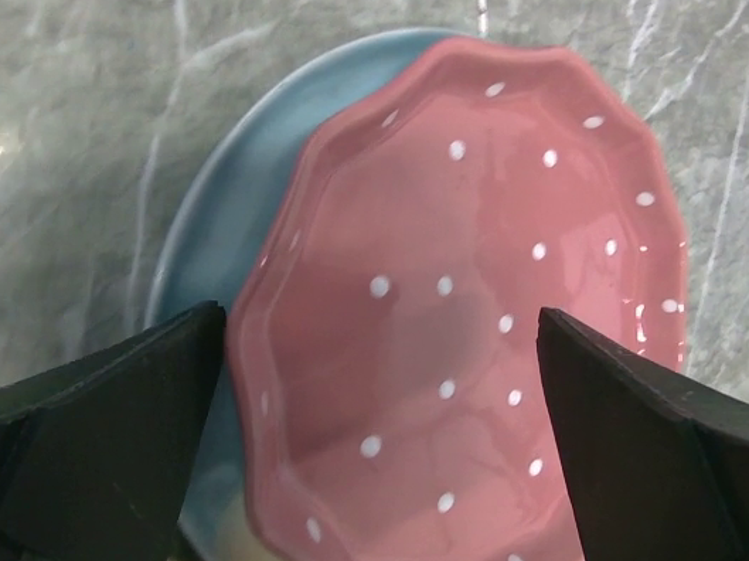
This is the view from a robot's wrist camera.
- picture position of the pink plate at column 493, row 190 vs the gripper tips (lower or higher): higher
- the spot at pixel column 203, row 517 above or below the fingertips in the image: below
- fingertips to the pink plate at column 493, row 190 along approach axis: 2.2 inches
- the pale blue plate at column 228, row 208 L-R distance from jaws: 1.6 inches to the left
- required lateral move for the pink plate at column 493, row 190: right
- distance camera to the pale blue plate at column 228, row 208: 5.8 inches
